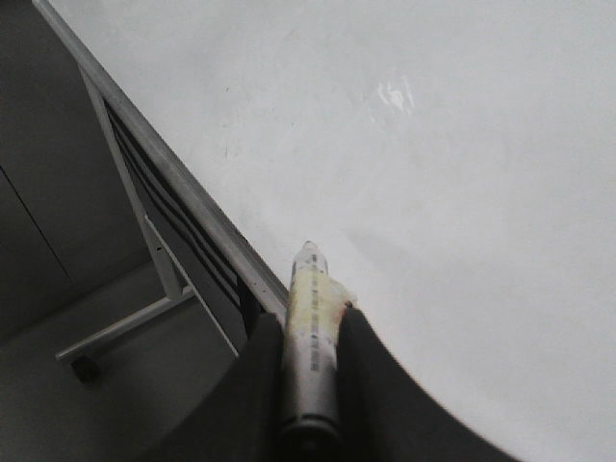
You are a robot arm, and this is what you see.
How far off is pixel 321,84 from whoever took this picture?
27.8 centimetres
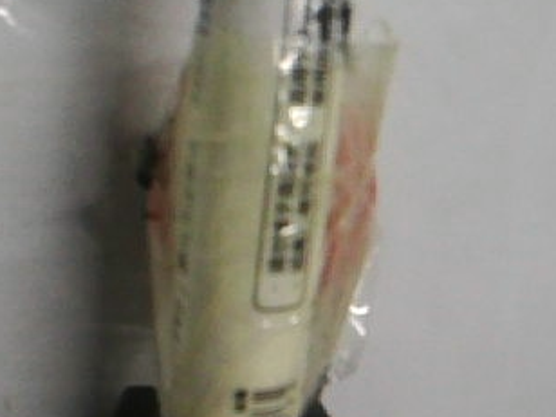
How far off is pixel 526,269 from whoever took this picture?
14.7 centimetres
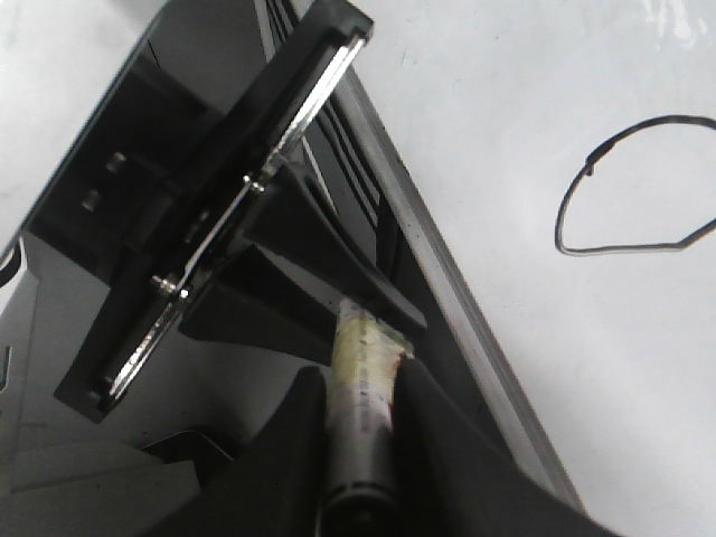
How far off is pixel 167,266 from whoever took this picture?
16.0 centimetres
